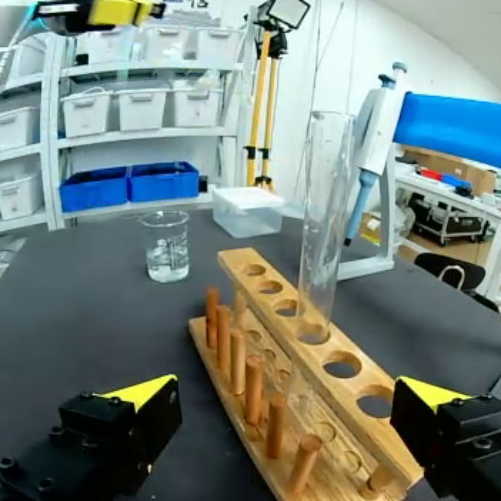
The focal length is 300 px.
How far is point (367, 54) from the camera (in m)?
2.37
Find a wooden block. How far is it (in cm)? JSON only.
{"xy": [354, 387], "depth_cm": 14.2}
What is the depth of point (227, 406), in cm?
20.6
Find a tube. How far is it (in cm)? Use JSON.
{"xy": [331, 173], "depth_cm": 13.4}
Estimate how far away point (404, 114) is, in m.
0.29
